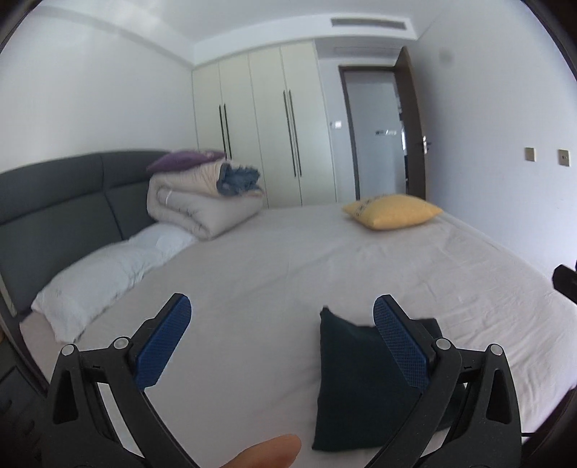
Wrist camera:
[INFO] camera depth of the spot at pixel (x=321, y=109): 2.30 meters
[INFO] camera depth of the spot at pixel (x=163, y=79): 1.70 meters
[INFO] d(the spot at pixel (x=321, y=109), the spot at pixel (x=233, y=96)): 1.05 meters
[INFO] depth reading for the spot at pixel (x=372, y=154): 3.92 meters
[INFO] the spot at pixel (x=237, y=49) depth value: 2.03 meters
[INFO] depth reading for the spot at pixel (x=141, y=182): 1.37 meters
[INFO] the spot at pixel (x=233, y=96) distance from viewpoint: 2.27 meters
